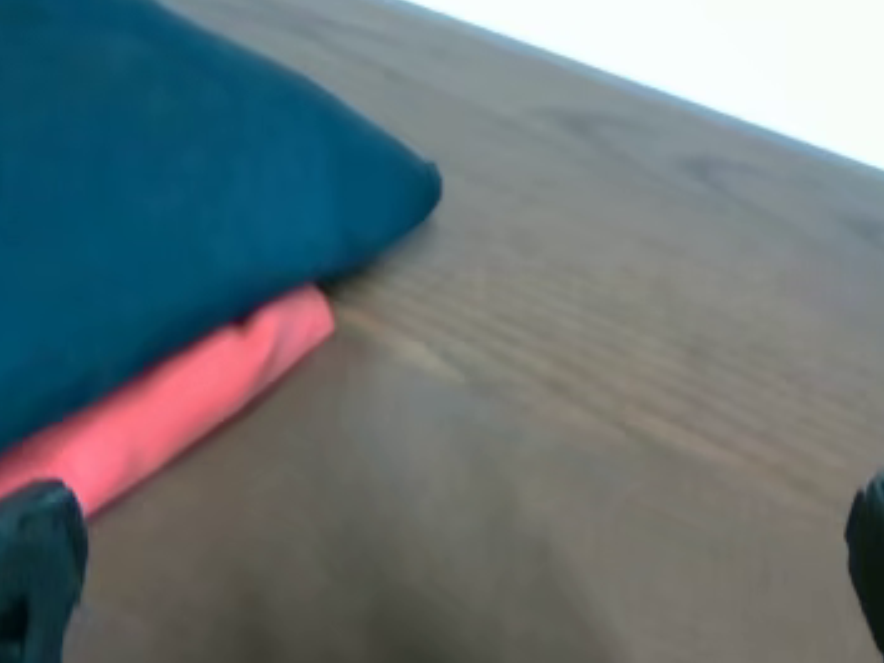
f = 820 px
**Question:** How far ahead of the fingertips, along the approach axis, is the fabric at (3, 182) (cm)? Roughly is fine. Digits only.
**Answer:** 17

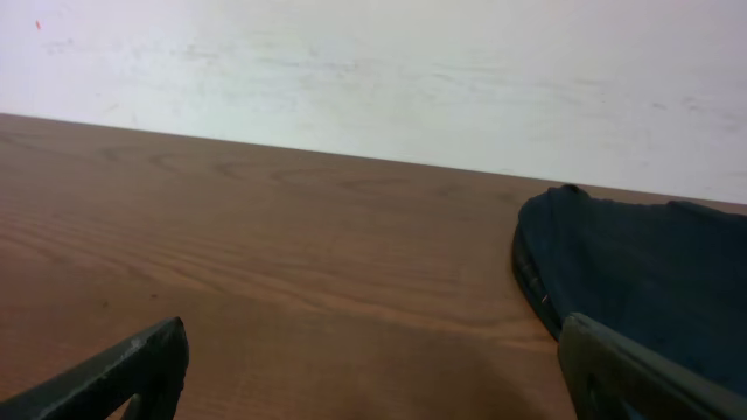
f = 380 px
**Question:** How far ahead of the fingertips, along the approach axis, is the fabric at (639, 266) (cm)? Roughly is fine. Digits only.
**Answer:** 23

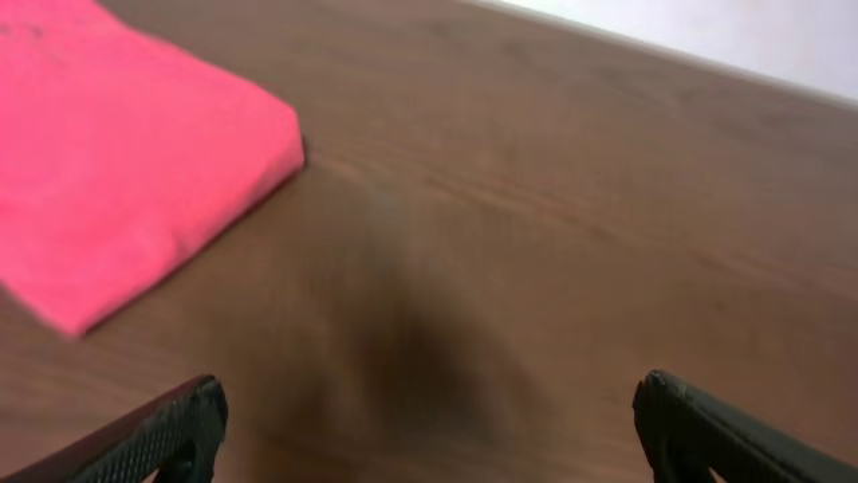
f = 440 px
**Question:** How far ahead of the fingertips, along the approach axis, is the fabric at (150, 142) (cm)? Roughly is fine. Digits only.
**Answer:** 15

